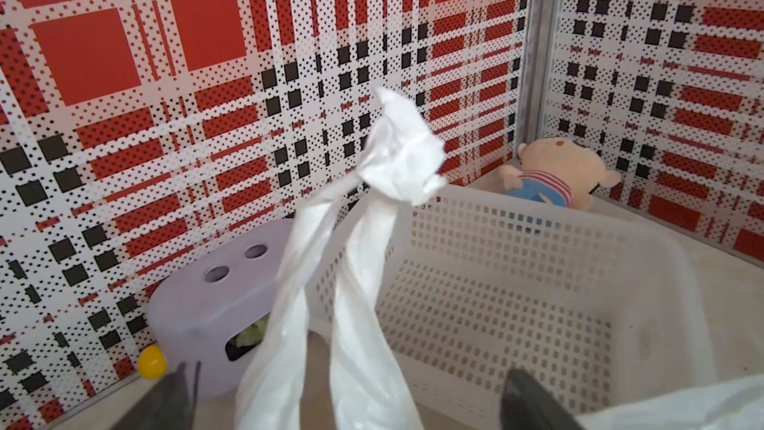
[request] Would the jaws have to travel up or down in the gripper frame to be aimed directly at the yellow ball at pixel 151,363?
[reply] Move the gripper down.
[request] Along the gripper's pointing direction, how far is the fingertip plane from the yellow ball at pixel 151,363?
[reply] Estimated 225 millimeters.
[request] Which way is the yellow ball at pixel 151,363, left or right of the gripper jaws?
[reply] Should be left.
